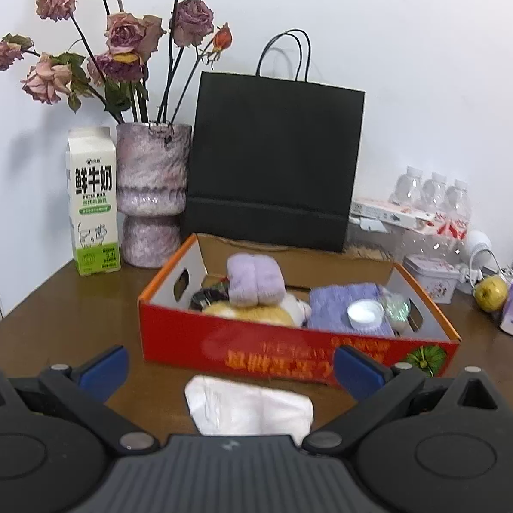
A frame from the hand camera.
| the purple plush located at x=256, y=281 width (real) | 0.051 meters |
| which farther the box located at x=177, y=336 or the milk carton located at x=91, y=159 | the milk carton |
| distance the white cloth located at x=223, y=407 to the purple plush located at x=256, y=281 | 0.119 meters |
